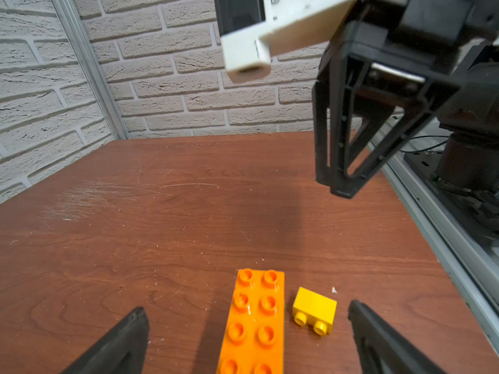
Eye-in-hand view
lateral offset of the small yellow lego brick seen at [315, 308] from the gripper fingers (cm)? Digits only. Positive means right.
5.1

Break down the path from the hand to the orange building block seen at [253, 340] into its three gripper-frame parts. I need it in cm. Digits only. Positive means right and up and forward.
(0.1, -2.6, 0.3)

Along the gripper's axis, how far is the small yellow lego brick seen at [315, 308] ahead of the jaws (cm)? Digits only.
4.9

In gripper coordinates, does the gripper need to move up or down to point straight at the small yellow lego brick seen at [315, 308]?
down

